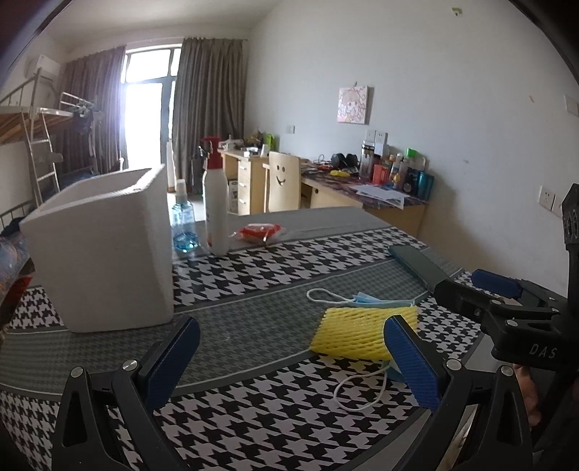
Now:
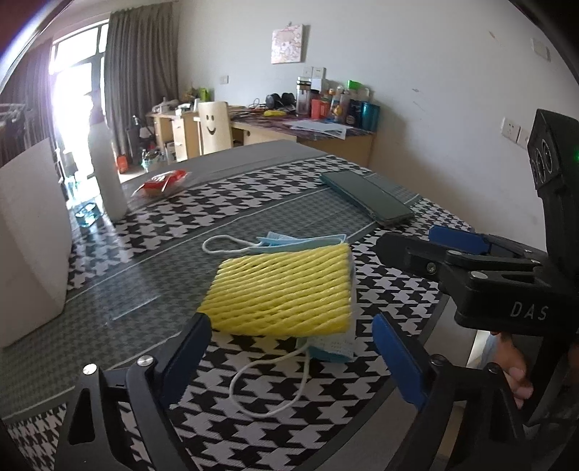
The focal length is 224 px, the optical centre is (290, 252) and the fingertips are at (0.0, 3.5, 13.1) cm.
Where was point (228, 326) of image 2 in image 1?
[337, 352]
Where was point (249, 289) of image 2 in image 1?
[351, 330]
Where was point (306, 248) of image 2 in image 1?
[390, 307]
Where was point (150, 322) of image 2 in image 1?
[269, 344]
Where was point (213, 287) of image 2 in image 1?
[322, 326]
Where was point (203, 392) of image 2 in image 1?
[314, 394]
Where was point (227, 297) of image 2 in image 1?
[334, 333]
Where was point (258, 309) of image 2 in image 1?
[360, 342]
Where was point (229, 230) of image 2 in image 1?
[325, 286]
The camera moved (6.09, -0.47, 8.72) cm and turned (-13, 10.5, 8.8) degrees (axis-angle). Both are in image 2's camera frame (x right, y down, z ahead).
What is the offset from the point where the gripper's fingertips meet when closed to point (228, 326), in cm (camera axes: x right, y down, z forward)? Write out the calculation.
In image 1: (337, 352)
Lens distortion: too large to triangulate
Depth by eye ≈ 14.0 cm
Right of the camera ≈ -4.2 cm
Down from the camera ≈ 4.9 cm
From the fingertips = (right, down, depth) - fingertips = (-4.2, 4.9, 14.0) - (0.0, 3.5, 13.1) = (-4.2, 1.4, 0.9) cm
Between the fingers? maybe
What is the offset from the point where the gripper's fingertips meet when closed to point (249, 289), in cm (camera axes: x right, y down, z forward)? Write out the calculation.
In image 1: (351, 330)
Lens distortion: too large to triangulate
Depth by eye ≈ 15.6 cm
Right of the camera = (x - centre x) × depth / focal length = (249 - 290) × 15.6 / 224 = -2.9 cm
Down from the camera = (y - centre y) × depth / focal length = (289 - 252) × 15.6 / 224 = 2.6 cm
From the fingertips = (right, down, depth) - fingertips = (-2.9, 2.6, 15.6) - (0.0, 3.5, 13.1) = (-2.9, -0.9, 2.5) cm
Between the fingers? no
